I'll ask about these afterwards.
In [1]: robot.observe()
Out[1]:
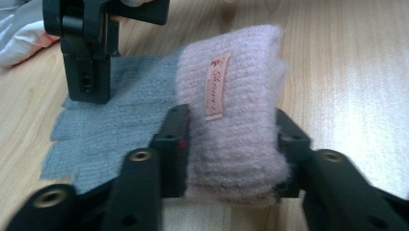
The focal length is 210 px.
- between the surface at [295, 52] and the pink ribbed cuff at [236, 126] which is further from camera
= surface at [295, 52]
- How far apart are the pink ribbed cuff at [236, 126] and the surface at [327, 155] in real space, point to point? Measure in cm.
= 3.2
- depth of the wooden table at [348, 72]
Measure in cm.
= 11.9
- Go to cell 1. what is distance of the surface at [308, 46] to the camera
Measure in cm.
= 13.5
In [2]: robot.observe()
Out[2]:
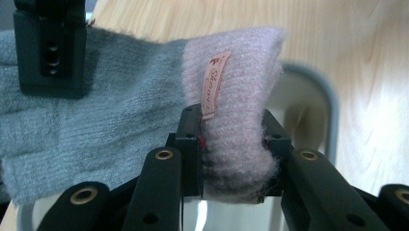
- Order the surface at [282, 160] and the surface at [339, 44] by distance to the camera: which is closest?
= surface at [282, 160]
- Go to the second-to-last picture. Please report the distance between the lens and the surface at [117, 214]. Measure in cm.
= 4.9
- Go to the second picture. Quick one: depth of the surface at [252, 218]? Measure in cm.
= 21.1
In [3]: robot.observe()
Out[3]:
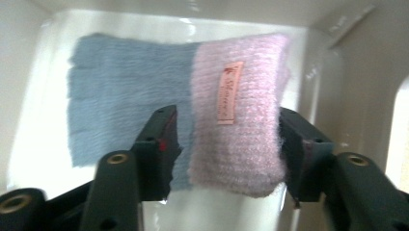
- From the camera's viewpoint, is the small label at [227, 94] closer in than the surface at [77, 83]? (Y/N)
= Y
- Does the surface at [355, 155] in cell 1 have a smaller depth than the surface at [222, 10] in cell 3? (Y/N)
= Y
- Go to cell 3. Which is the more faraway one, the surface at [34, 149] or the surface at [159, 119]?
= surface at [34, 149]
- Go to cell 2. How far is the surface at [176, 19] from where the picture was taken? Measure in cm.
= 34.5
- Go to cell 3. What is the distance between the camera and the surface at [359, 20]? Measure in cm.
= 11.9
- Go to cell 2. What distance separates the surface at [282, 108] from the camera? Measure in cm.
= 23.8
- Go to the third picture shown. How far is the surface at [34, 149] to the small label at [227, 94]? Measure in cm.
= 17.7
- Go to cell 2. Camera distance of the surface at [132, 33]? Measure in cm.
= 37.3
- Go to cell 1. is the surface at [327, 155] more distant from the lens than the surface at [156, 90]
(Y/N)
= N
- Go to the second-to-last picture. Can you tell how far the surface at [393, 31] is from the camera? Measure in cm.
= 22.5
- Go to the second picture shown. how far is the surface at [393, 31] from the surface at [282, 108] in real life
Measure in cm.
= 14.1
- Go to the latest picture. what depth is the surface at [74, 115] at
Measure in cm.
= 15.0
